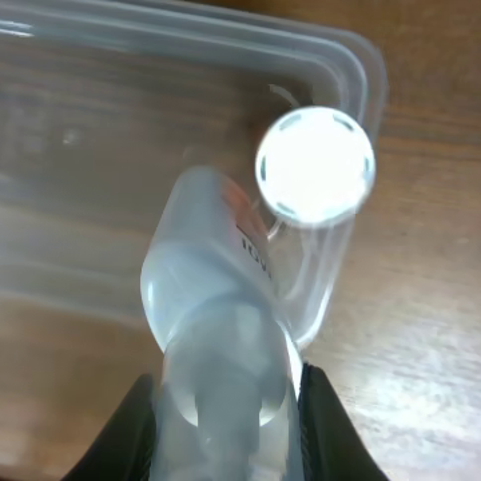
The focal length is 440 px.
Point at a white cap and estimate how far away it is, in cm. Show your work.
Pixel: (314, 155)
Opposite edges: (255, 167), (374, 167)
Apparent span = 374 - 255 = 119 px
Physical span: about 3.4 cm
Depth = focal length * physical span / apparent span = 440 * 3.4 / 119 = 12.6 cm
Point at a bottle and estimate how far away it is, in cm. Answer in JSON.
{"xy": [227, 401], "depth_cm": 8.5}
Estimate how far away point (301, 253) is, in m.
0.28
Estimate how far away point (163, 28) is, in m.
0.25
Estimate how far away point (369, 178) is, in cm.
12.7
